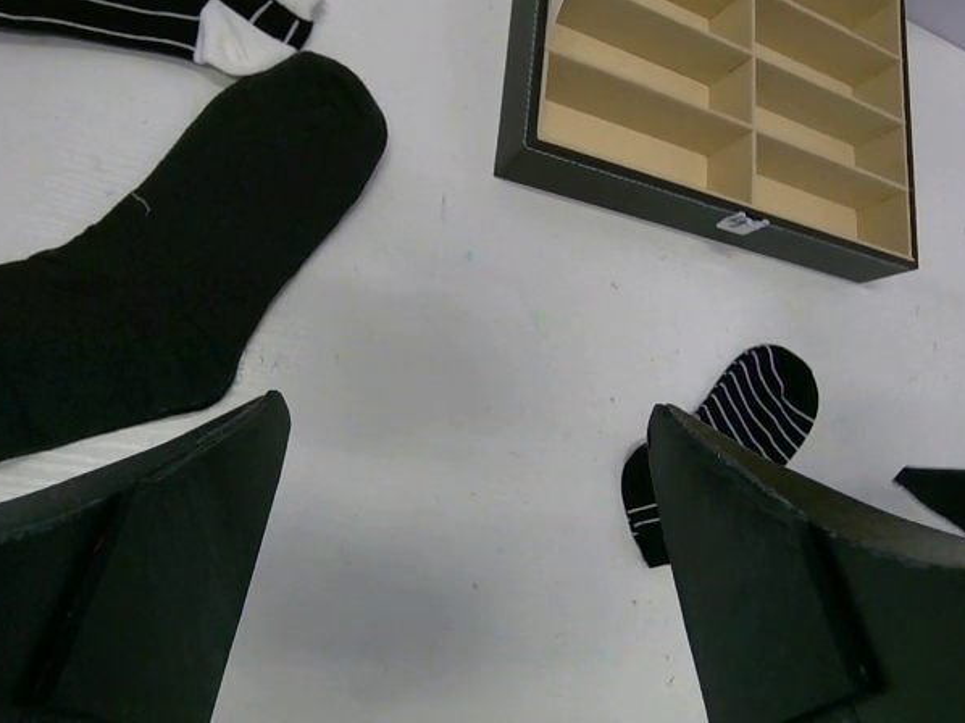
would 9.6 inches of forward travel leave the gripper short of the black sock at pixel (x=764, y=401)
(yes/no)
no
Test item: indicate whether the black sock at pixel (x=764, y=401) is located left or right of the gripper.
right
